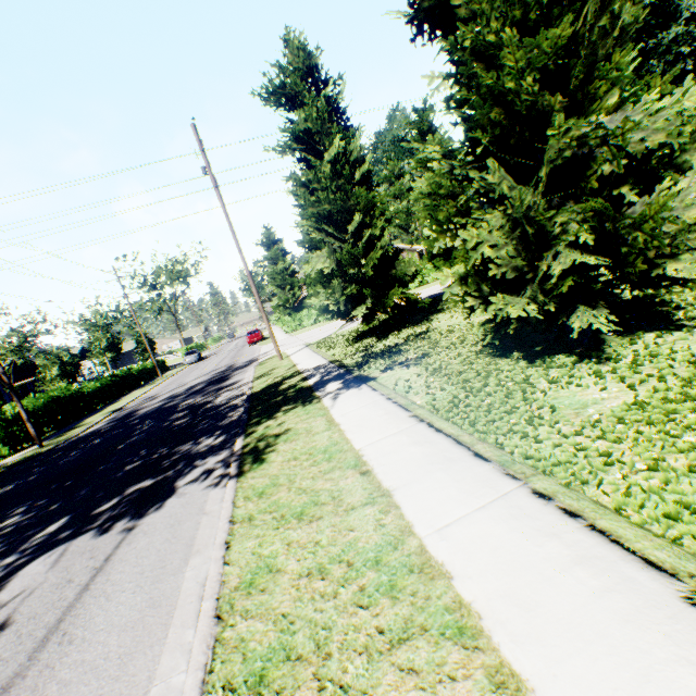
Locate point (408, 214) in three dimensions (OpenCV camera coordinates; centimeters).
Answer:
(1290, -2847, 7438)

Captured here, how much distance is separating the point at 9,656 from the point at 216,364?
27.5 metres

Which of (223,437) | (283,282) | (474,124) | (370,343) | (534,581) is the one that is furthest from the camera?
(283,282)

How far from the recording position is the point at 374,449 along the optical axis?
203 inches

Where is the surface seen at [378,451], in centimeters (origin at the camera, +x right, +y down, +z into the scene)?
(45, 151, 506)

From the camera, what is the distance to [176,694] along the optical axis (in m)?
2.65

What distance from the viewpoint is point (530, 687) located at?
6.22ft

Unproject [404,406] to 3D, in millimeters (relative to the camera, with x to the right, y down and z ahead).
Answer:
(1035, 1075, 6430)

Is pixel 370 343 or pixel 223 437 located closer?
pixel 223 437

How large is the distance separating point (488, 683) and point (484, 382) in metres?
5.03

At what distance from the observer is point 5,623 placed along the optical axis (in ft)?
13.8

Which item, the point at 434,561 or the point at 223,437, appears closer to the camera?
the point at 434,561

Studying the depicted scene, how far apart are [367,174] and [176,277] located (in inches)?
2602

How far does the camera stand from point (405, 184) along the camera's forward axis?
7550 cm

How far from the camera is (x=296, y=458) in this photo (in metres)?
5.77

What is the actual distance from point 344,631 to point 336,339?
1686 centimetres

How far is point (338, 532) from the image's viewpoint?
3639mm

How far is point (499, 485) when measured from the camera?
11.6ft

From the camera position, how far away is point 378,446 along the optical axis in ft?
17.1

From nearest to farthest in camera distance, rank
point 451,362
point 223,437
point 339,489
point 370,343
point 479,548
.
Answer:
point 479,548 < point 339,489 < point 451,362 < point 223,437 < point 370,343

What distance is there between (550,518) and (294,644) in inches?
89.5

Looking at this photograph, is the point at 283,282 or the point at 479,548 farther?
the point at 283,282

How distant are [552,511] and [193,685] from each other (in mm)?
3112
